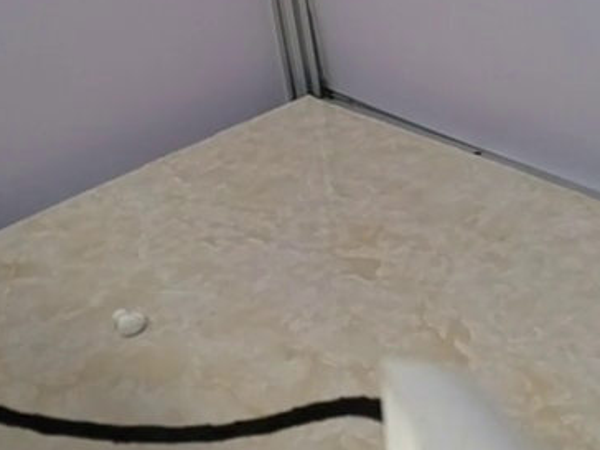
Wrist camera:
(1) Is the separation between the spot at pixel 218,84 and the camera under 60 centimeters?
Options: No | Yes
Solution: No
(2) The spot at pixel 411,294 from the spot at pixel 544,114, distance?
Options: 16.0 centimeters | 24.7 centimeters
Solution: 24.7 centimeters
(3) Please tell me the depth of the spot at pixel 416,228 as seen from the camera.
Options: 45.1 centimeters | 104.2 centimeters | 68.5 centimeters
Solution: 68.5 centimeters
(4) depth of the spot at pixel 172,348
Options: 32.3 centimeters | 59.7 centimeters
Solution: 59.7 centimeters
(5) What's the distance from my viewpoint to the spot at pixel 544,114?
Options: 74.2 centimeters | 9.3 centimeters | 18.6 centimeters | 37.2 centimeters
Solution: 74.2 centimeters
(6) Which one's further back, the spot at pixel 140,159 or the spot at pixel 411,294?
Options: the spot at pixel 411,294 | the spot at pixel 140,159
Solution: the spot at pixel 140,159
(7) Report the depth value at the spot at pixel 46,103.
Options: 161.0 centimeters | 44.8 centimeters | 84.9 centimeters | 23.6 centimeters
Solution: 84.9 centimeters
